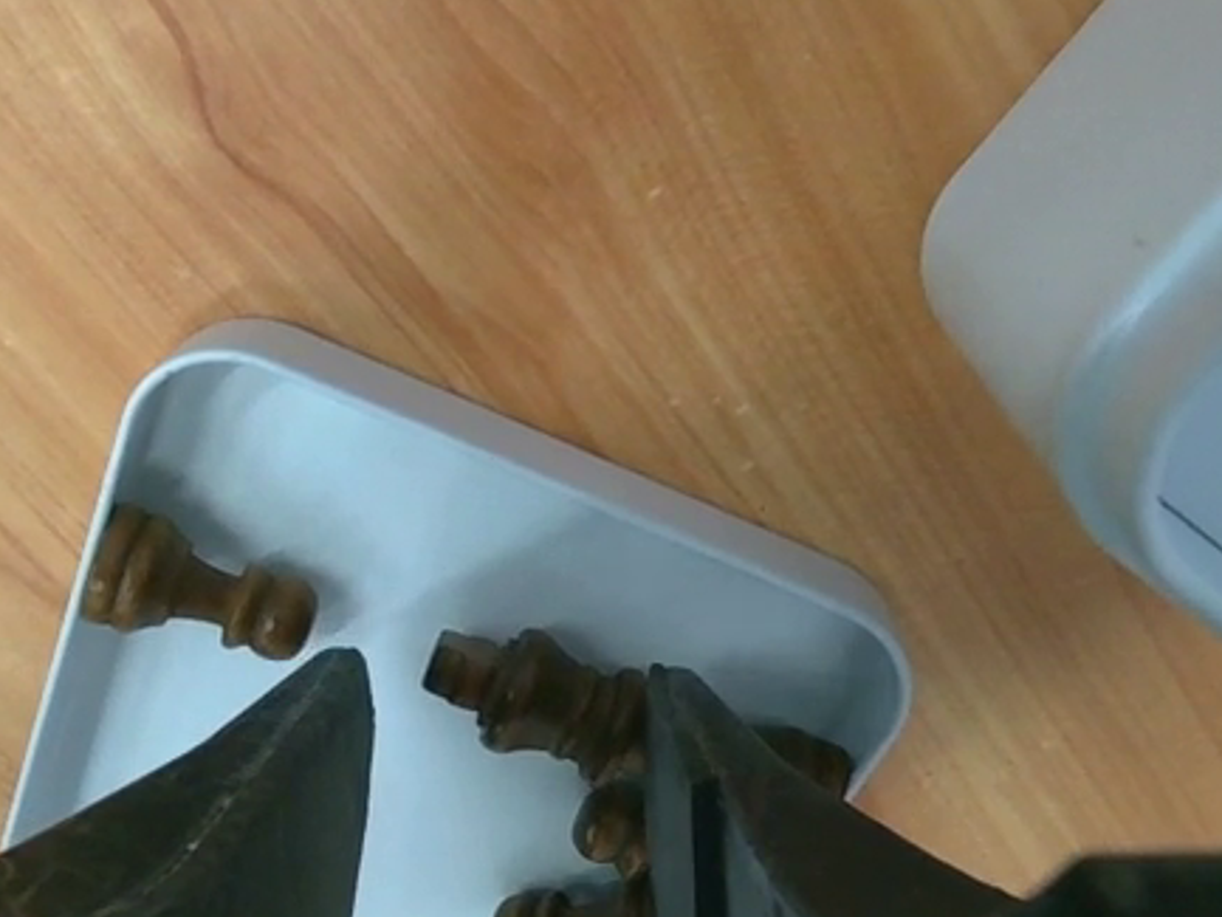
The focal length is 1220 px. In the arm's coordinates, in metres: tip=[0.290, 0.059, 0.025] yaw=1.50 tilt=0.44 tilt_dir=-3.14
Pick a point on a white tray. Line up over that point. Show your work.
White tray: pixel (325, 469)
Where the gripper would land: (503, 674)
Error right in the image ≈ -0.022 m
Error up in the image ≈ 0.025 m
Image right, in the arm's axes = (cos(yaw), sin(yaw)) = (cos(1.50), sin(1.50)) = (0.071, 0.997)
Image up, in the arm's axes = (-sin(yaw), cos(yaw)) = (-0.997, 0.071)
Move = error right × image right + error up × image up = -0.022 × (0.071, 0.997) + 0.025 × (-0.997, 0.071) = (-0.026, -0.020) m
New position = tip + move = (0.290, 0.059) + (-0.026, -0.020) = (0.264, 0.039) m
Distance to move = √((-0.026)² + (-0.020)²) = 0.033 m
Lined up before the move (within 0.02 m)? 0.033 ≥ 0.02, so no
